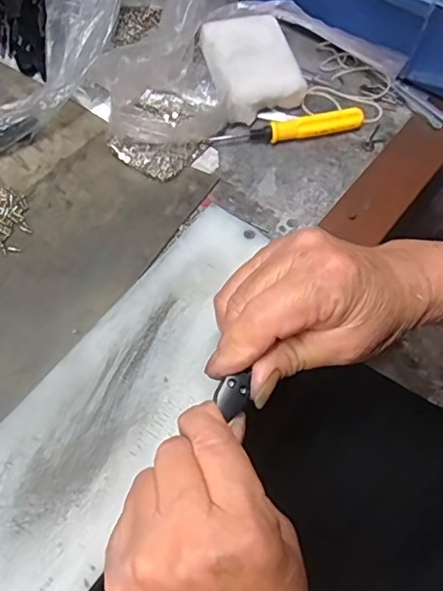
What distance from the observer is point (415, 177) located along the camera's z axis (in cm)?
39.2

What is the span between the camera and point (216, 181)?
38.6cm

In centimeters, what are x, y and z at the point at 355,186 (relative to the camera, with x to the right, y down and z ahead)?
(9.1, -7.7, 39.2)

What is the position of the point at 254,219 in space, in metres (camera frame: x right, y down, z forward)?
(0.020, -0.052, 0.372)

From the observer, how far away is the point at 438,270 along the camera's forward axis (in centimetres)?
27.8

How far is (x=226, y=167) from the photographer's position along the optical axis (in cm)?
39.3

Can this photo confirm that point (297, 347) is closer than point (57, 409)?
Yes

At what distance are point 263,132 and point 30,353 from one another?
0.747ft

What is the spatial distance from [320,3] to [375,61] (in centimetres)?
6.1

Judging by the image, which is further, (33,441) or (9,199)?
(9,199)

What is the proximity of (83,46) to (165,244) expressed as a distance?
16.3 centimetres

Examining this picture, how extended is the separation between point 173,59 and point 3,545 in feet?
1.116

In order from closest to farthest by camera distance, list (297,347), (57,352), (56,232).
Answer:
(297,347) → (57,352) → (56,232)

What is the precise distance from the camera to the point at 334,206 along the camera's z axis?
382 millimetres

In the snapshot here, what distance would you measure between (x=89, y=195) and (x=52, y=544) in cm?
22.5

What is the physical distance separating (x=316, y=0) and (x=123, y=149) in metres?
0.188

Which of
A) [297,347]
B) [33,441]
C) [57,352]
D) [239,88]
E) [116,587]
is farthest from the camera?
[239,88]

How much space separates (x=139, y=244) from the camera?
0.355m

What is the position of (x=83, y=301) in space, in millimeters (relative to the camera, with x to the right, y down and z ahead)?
(-90, 4, 334)

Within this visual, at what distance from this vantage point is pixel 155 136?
0.373m

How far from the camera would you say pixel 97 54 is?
0.372m

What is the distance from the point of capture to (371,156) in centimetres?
40.3

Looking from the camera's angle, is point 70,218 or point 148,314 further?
point 70,218
